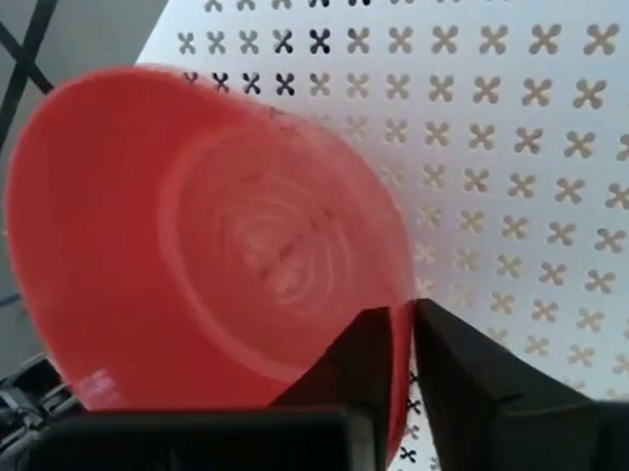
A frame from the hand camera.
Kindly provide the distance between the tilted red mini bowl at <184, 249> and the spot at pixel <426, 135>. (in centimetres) Somewhere around 9.2 cm.
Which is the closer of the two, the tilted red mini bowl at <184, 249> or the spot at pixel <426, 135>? Should be the spot at pixel <426, 135>.
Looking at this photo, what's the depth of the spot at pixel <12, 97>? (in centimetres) That's 169.1 cm.
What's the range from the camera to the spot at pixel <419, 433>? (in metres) Maybe 0.142 m.
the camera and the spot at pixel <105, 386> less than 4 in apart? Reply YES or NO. NO
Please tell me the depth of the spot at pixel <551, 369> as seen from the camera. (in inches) 4.5 in, roughly.
